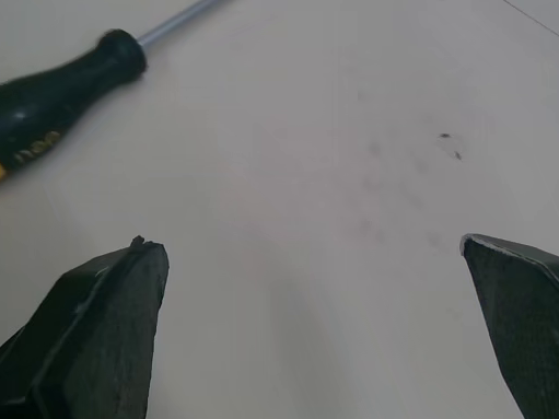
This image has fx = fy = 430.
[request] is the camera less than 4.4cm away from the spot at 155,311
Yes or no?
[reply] no
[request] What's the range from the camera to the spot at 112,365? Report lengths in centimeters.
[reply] about 6.6cm
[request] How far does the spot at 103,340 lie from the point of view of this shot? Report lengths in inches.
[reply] about 2.5in
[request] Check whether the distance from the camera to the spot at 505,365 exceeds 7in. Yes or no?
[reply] no
